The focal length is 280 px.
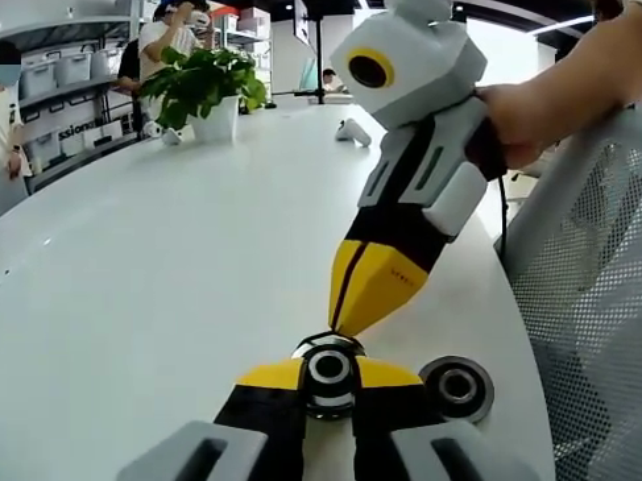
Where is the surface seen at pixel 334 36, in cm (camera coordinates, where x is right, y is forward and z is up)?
(20.1, 453.7, 413.4)

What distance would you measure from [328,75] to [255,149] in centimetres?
456.3

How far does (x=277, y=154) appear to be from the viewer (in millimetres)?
550

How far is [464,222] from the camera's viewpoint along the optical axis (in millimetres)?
111

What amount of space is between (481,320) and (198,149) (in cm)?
72.9

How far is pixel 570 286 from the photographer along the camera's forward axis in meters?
0.146

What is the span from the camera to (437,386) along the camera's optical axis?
109 millimetres

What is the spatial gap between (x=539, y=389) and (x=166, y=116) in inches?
34.33

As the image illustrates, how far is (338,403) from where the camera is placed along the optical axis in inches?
4.24

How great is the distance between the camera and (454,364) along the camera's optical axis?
0.388ft

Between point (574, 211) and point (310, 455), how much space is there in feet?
0.849

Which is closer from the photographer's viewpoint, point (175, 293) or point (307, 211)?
point (175, 293)

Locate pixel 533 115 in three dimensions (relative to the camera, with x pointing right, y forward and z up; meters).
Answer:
(0.128, 0.119, 0.076)

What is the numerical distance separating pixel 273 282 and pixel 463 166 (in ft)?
0.513

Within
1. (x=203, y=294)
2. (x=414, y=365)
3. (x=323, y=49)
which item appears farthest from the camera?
(x=323, y=49)

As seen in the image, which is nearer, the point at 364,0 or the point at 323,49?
the point at 364,0

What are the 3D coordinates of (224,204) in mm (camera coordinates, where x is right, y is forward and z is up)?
(-123, 338, 45)

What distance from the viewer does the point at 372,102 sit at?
15.0 cm

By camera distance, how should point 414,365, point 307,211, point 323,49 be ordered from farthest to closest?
point 323,49
point 307,211
point 414,365

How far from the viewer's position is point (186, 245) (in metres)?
0.257

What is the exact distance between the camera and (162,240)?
266mm

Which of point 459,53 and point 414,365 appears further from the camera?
point 414,365

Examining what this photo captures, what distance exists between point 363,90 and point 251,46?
4937mm
